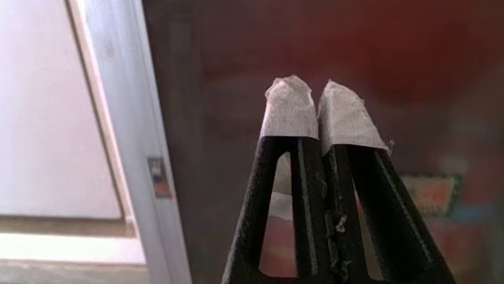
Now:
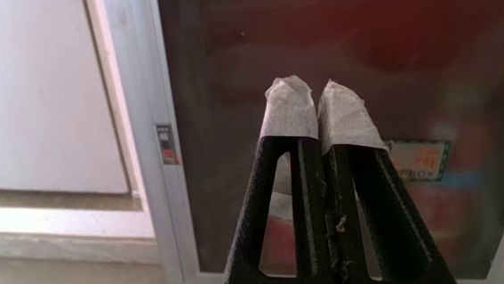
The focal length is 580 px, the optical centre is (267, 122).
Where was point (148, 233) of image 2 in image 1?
[142, 260]
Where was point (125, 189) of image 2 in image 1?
[118, 214]
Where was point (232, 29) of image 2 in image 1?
[227, 60]
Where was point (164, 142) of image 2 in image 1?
[156, 176]
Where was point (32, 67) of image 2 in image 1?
[18, 90]
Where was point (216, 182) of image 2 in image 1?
[212, 215]
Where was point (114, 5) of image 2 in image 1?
[100, 35]
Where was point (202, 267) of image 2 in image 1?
out of view
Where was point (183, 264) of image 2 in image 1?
out of view
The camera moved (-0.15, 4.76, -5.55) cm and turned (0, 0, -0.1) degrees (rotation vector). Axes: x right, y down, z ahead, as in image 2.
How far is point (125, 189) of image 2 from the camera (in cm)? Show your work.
Match in image 1: (118, 214)
Lens distortion: small
Without the rotation = (118, 214) rotated by (0, 0, 0.1) degrees = (118, 214)
Parallax in y = 214 - 189 = 25 px
Pixels from centre = 214 - 122 = 92 px
Depth = (focal length * move down - pixels from centre * move ahead) / parallax = (580 * 4.76 - 92 * (-5.55)) / 25 = (2760.8 - (-510.6)) / 25 = 3271.4 / 25 = 130.9 cm
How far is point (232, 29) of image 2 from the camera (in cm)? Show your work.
Match in image 1: (227, 60)
Lens distortion: small
Without the rotation = (227, 60) rotated by (0, 0, 0.1) degrees = (227, 60)
Parallax in y = 60 - 29 = 31 px
Pixels from centre = 60 - 122 = -62 px
Depth = (focal length * move down - pixels from centre * move ahead) / parallax = (580 * 4.76 - (-62) * (-5.55)) / 31 = (2760.8 - 344.1) / 31 = 2416.7 / 31 = 78.0 cm
